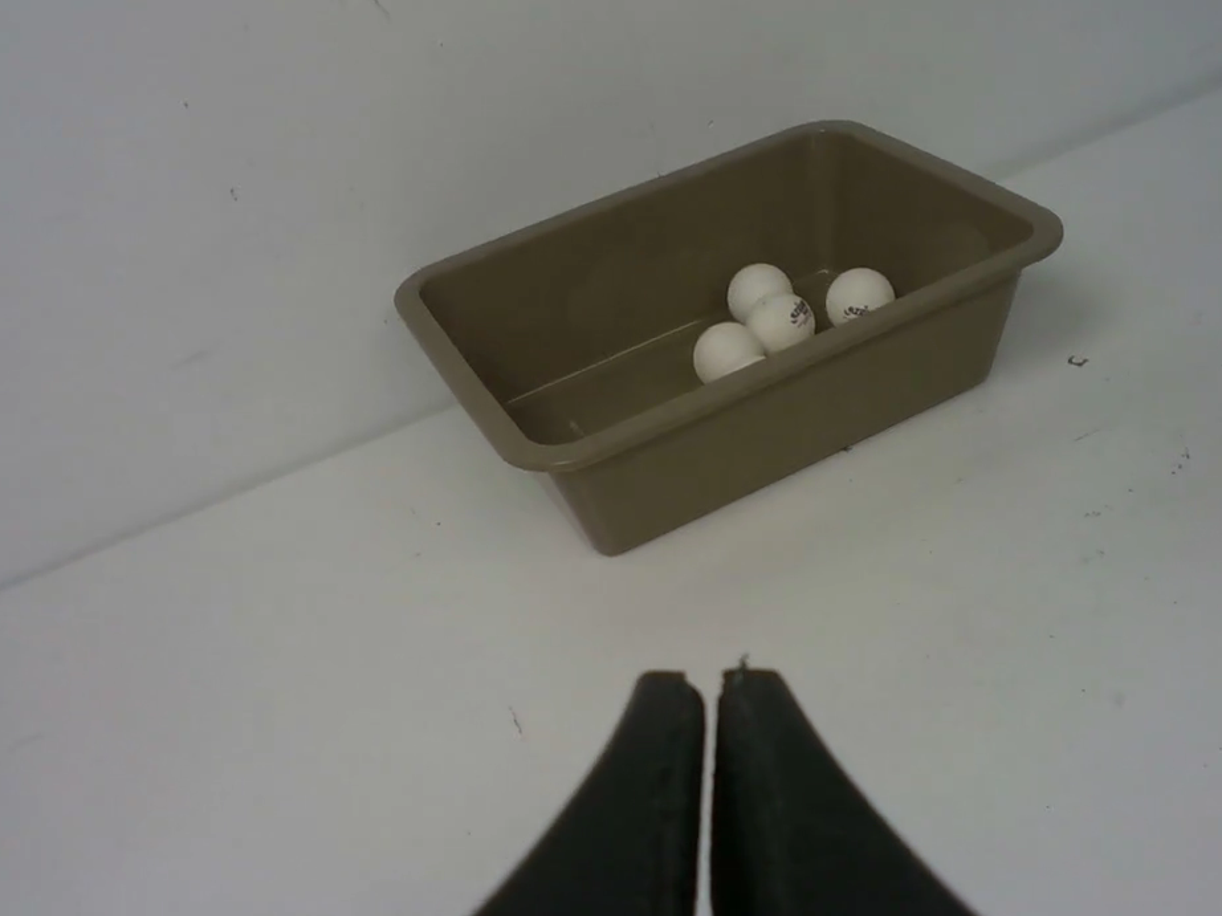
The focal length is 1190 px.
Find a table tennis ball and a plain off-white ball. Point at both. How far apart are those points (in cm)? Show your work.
Table tennis ball: pixel (757, 281), depth ≈ 70.5 cm
Plain off-white ball: pixel (726, 347), depth ≈ 65.3 cm
Difference in the image plane ≈ 4.8 cm
Depth difference = 70.5 - 65.3 = 5.2 cm
Straight-line distance = √(difference in the image plane² + depth difference²) = √(4.8² + 5.2²) = 7.1 cm
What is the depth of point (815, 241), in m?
0.760
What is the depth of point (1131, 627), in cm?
49.8
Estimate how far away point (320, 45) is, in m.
0.593
